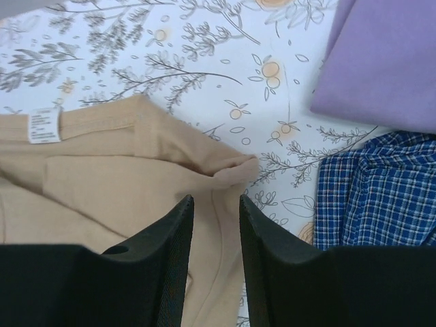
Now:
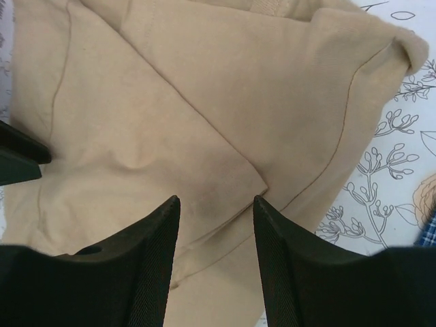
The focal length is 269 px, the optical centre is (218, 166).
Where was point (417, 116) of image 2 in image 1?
[274, 192]
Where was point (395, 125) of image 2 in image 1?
[263, 202]
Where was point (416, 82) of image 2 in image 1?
[264, 170]
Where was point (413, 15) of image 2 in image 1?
[244, 128]
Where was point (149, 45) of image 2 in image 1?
[70, 193]
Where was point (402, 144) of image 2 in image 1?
[274, 214]
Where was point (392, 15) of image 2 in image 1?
[231, 131]
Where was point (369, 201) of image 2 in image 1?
hidden
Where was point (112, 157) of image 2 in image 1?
hidden
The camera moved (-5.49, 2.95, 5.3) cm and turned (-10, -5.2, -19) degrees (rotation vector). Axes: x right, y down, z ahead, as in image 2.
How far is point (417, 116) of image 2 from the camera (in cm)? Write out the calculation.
Same point in image 1: (274, 192)
Lens distortion: small
With the camera's turn undone = (274, 192) rotated by (10, 5.2, 19) degrees = (295, 167)
Shift in x = 295 - 417 = -122 px
Pixels from centre = 295 - 218 = 77 px
Depth = (focal length × move right - pixels from centre × move ahead) / shift = (269 × (-5.49) - 77 × 5.3) / (-122) = (-1476.81 - 408.1) / (-122) = -1884.91 / (-122) = 15.5 cm
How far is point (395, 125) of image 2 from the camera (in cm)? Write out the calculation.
Same point in image 1: (263, 202)
Lens distortion: small
With the camera's turn undone = (263, 202) rotated by (10, 5.2, 19) degrees = (281, 173)
Shift in x = 281 - 395 = -114 px
Pixels from centre = 281 - 218 = 63 px
Depth = (focal length × move right - pixels from centre × move ahead) / shift = (269 × (-5.49) - 63 × 5.3) / (-114) = (-1476.81 - 333.9) / (-114) = -1810.71 / (-114) = 15.9 cm
